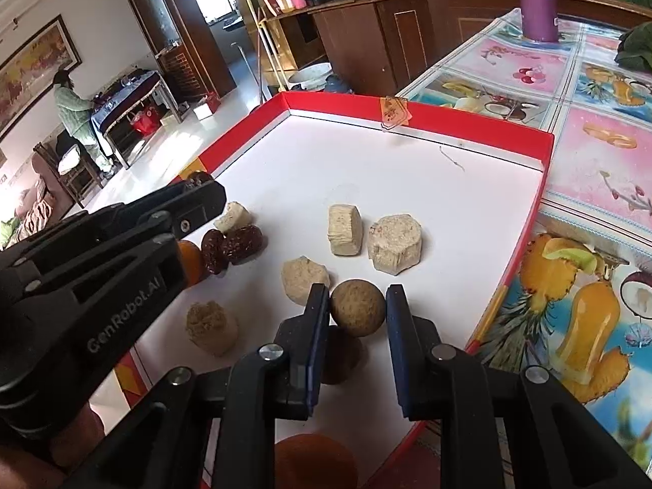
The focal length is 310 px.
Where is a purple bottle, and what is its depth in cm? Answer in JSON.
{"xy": [535, 5], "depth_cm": 32.9}
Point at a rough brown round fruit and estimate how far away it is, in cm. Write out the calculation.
Location: (359, 304)
Opposite edges: (358, 279), (358, 336)
Span in the image = 336 - 279 = 57 px
Actual span ~ 2.2 cm
Depth = focal length * actual span / span in the image = 310 * 2.2 / 57 = 12.0 cm
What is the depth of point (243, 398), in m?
0.057
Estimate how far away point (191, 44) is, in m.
2.652
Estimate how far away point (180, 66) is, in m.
3.062
